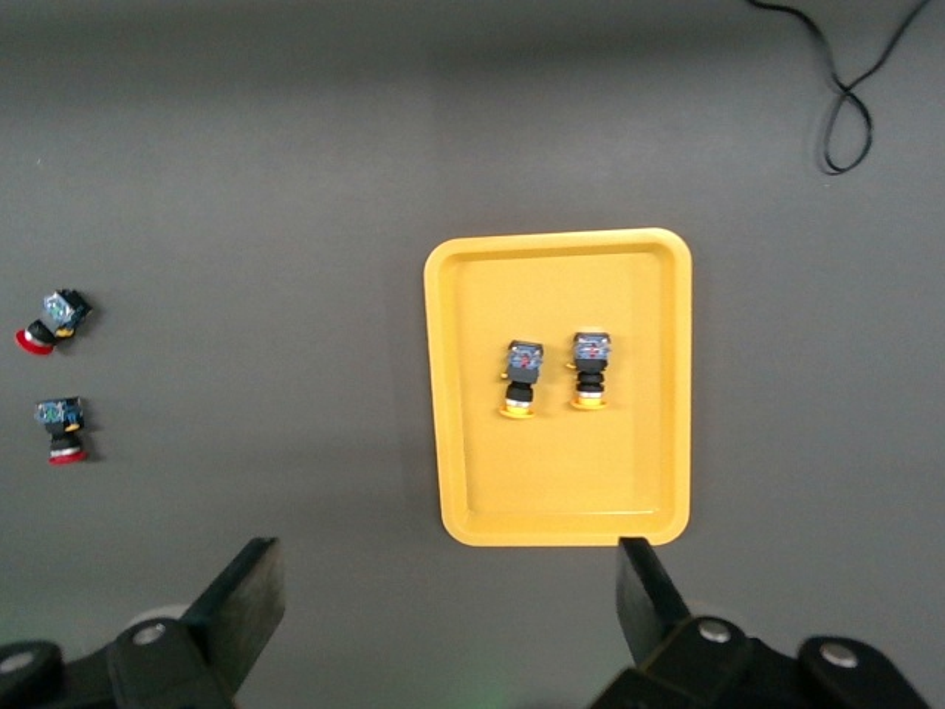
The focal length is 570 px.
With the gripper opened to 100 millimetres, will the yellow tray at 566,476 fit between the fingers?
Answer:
no
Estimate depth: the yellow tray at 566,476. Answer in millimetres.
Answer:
634 millimetres
